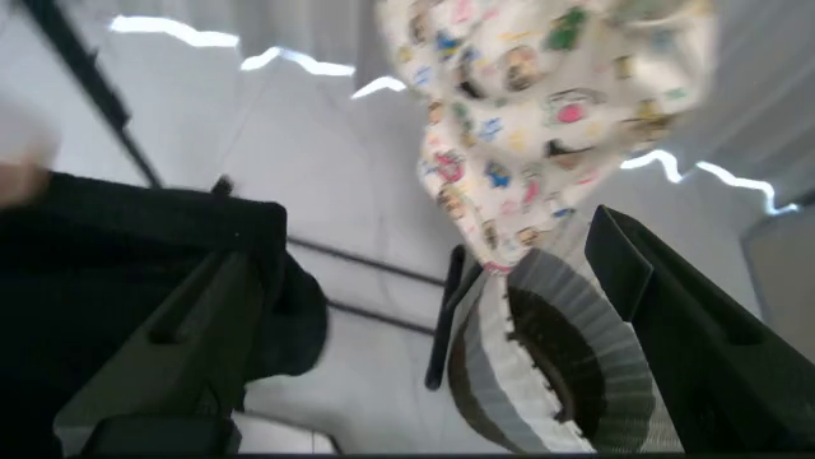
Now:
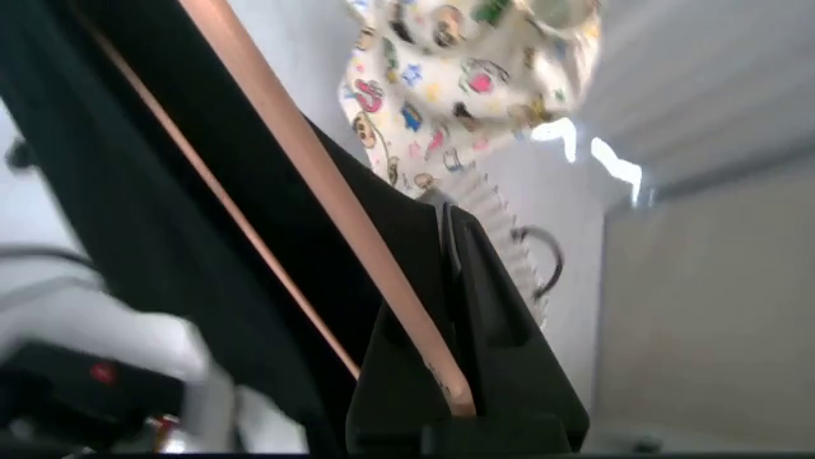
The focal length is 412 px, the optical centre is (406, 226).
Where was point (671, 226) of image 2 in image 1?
out of view
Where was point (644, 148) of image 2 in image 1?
[765, 157]
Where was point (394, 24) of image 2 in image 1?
[461, 86]
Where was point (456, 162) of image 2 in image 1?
[561, 206]
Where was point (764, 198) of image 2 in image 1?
out of view
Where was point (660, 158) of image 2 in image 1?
[790, 164]
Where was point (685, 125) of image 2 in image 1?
[812, 119]
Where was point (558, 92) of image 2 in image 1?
[671, 91]
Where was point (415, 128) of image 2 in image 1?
[505, 184]
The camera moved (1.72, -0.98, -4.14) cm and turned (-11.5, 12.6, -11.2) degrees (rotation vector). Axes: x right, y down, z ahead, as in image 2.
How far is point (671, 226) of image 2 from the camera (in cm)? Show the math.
In image 1: out of view, so can't triangulate
Estimated depth ~ 145.5 cm
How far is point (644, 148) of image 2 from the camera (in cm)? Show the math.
In image 1: (765, 157)
Lens distortion: too large to triangulate
Estimated depth ~ 166.6 cm
